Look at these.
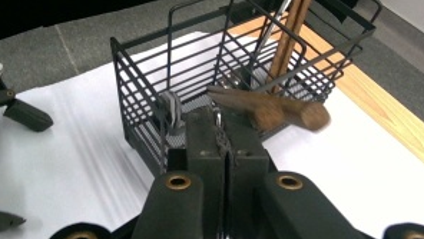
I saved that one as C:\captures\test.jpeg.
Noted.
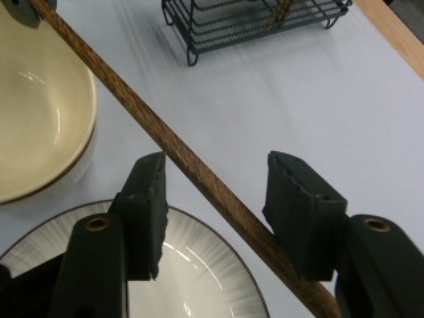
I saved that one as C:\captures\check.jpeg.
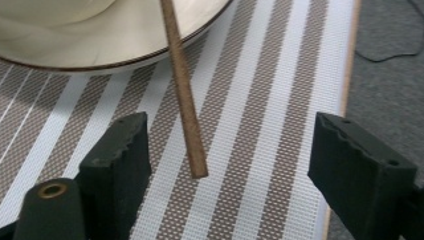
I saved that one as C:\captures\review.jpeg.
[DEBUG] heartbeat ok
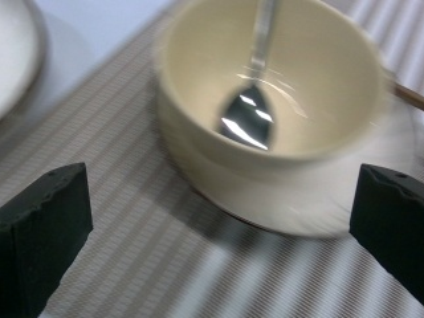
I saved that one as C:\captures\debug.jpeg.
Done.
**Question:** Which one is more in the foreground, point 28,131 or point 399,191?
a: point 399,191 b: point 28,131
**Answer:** a

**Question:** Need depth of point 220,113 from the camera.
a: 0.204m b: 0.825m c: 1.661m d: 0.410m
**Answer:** a

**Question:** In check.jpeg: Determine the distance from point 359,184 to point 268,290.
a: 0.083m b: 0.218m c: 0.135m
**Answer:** c

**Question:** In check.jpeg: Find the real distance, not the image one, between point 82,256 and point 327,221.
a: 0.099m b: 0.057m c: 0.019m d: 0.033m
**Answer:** b

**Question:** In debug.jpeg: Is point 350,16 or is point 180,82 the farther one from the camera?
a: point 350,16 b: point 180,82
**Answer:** a

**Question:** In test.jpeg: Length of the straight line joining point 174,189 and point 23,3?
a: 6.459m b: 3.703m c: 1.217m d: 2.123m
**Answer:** c

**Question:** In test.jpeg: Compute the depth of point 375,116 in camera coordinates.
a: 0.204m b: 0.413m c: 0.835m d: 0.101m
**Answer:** b

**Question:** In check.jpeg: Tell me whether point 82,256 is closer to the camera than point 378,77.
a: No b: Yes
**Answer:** b

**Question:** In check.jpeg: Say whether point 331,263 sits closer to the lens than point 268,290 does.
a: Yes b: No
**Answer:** a

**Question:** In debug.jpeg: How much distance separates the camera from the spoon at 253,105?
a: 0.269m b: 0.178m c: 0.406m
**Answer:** b

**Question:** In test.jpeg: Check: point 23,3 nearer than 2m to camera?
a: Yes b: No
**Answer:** a

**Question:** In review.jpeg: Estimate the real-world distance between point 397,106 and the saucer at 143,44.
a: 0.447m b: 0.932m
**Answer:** b

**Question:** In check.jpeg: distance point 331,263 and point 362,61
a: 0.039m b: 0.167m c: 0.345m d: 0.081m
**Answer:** c

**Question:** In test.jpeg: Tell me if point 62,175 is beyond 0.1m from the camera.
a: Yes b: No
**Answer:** a

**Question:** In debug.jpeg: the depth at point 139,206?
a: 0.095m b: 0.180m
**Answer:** b

